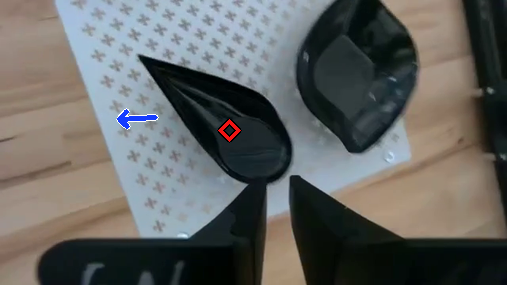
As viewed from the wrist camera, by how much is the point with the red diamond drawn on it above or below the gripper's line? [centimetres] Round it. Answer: 1 up
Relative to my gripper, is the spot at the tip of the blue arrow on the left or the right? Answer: left
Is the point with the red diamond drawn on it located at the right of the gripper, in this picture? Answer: No.
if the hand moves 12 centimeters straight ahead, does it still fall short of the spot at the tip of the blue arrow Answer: No.
